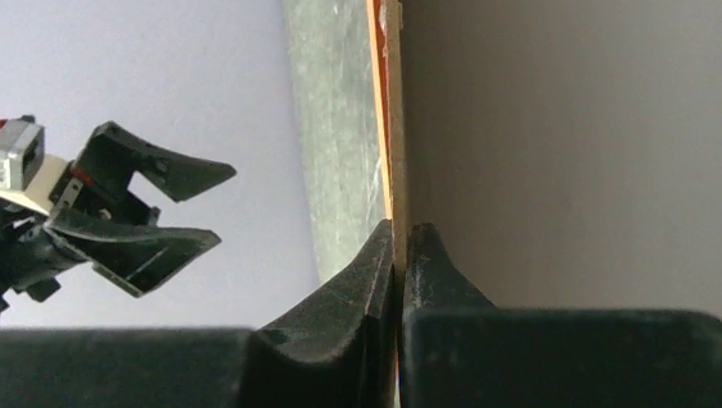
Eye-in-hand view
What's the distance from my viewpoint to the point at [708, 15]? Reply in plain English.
Seen from the camera, the point at [708, 15] lies at a depth of 14.8 cm.
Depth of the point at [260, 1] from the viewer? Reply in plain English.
The z-distance from the camera to the point at [260, 1] is 87.4 cm.
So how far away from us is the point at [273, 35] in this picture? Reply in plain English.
From where the picture was taken, the point at [273, 35] is about 88.4 cm away.
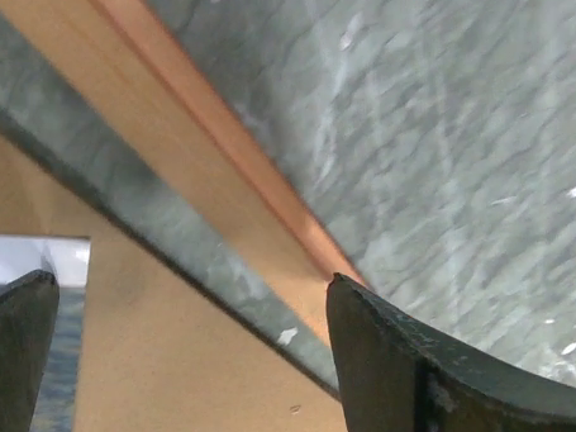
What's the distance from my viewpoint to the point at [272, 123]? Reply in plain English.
Seen from the camera, the point at [272, 123] lies at a depth of 14.8 cm.
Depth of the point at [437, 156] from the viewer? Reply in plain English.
The z-distance from the camera to the point at [437, 156] is 17.3 cm.
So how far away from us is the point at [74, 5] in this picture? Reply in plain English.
From where the picture was taken, the point at [74, 5] is about 10.7 cm away.
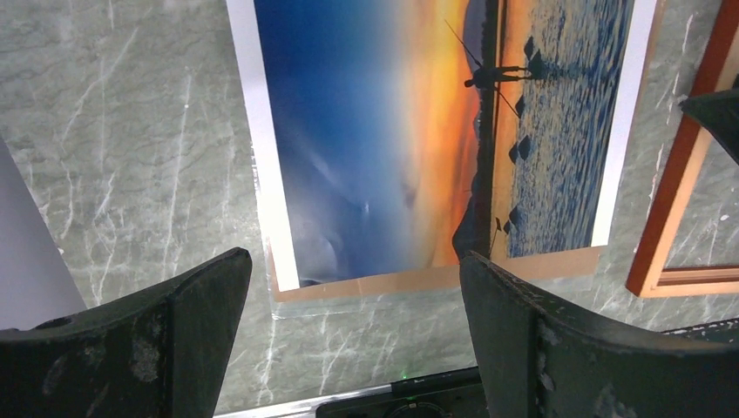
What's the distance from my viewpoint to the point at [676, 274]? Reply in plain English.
Seen from the camera, the point at [676, 274] lies at a depth of 37.9 cm.
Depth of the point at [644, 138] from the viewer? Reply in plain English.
The z-distance from the camera to the point at [644, 138] is 31.8 cm.
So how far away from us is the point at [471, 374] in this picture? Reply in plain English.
From where the picture was taken, the point at [471, 374] is about 39.8 cm away.
